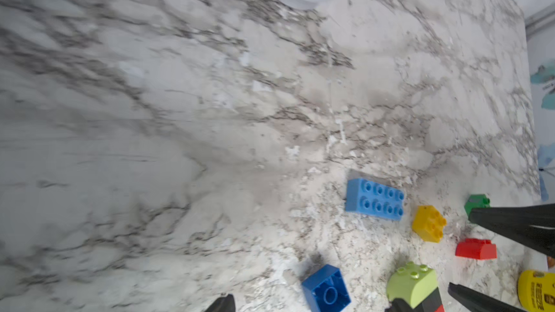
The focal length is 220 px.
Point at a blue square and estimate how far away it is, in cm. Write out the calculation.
Position in the image: (328, 298)
Opposite edges: (313, 274), (340, 311)
Size in the image = √((340 - 313)² + (311 - 274)²) = 46 px
Actual size ≈ 3.8 cm
Depth = focal length × actual size / size in the image = 220 × 3.8 / 46 = 18.2 cm
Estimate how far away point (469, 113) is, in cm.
38.2
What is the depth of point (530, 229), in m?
0.168
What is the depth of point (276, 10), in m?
0.211
